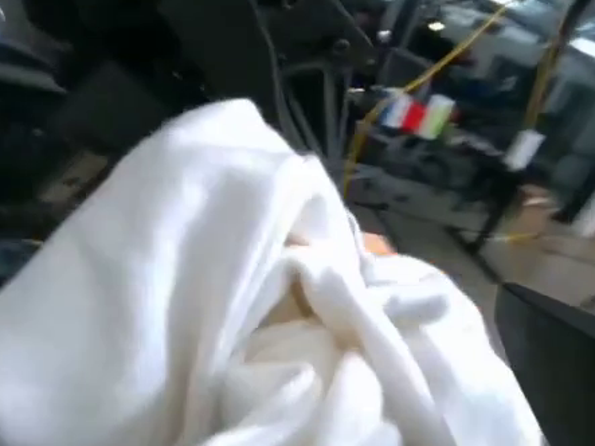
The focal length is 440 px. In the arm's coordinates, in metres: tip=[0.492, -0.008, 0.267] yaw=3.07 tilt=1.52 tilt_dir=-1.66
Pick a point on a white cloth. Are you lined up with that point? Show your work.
White cloth: at (125, 364)
Going straight down, the gripper lands: below the image
Gap right in the image ~ -0.042 m
Gap up in the image ~ -0.040 m (as if seen from straight overhead; perspective puts the point's pixel above the landing spot)
Image right, in the arm's axes = (cos(yaw), sin(yaw)) = (cos(3.07), sin(3.07)) = (-0.997, 0.072)
Image up, in the arm's axes = (-sin(yaw), cos(yaw)) = (-0.072, -0.997)
Move = gap right * image right + gap up * image up = -0.042 * (-0.997, 0.072) + (-0.040) * (-0.072, -0.997) = (0.045, 0.037) m
New position = tip + move = (0.492, -0.008) + (0.045, 0.037) = (0.537, 0.029) m
Distance to move = sqrt(0.045**2 + 0.037**2) = 0.058 m
Lined up (within 0.02 m)? 0.058 >= 0.02, so no
